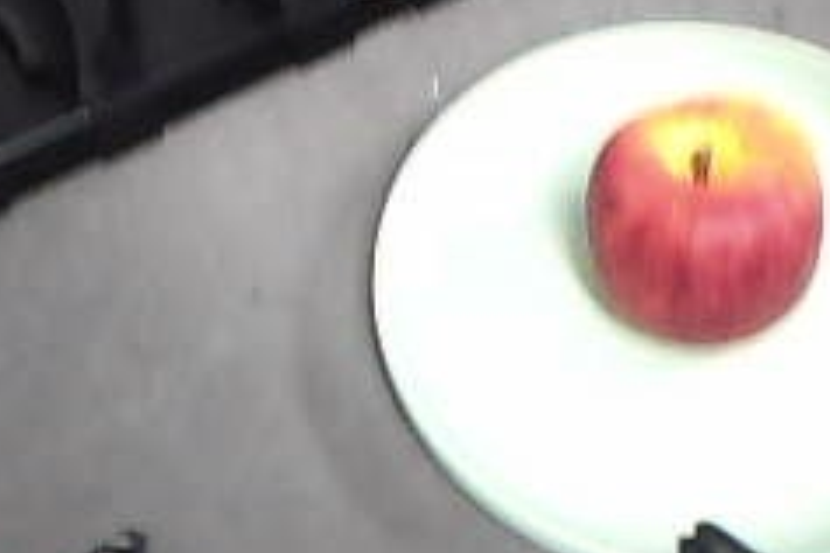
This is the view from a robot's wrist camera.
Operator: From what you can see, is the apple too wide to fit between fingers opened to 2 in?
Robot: Yes
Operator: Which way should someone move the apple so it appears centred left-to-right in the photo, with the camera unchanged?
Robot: Left
